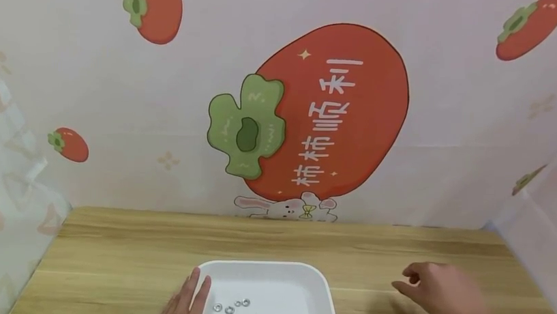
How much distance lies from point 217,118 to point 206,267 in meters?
0.29

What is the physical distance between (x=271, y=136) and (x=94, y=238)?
43.8cm

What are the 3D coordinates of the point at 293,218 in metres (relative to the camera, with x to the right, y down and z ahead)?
(0.035, 0.161, 0.751)

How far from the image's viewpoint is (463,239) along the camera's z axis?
2.555 ft

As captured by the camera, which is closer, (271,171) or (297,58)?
(297,58)

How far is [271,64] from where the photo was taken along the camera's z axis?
0.48 m

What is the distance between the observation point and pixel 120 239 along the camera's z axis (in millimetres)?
623

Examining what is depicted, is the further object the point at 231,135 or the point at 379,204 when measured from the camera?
the point at 379,204

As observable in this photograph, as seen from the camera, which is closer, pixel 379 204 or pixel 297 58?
pixel 297 58

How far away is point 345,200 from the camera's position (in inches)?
28.19

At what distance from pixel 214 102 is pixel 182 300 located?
1.165ft

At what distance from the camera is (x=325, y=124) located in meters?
0.57

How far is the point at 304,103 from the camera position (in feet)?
1.75

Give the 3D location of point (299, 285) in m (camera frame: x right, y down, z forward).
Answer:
(0.040, 0.271, 0.597)

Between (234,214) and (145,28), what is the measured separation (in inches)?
18.48

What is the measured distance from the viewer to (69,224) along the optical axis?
64.0 cm

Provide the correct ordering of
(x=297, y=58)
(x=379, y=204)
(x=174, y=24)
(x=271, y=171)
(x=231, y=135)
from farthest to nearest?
1. (x=379, y=204)
2. (x=271, y=171)
3. (x=231, y=135)
4. (x=297, y=58)
5. (x=174, y=24)

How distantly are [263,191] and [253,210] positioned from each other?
9.3 centimetres

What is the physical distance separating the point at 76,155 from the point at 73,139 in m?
0.04

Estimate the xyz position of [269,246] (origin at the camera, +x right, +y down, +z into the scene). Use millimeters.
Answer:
(-19, 214, 681)

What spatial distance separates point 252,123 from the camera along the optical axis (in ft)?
1.78

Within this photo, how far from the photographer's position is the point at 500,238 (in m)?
0.80

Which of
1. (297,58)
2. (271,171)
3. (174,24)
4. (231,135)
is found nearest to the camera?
(174,24)
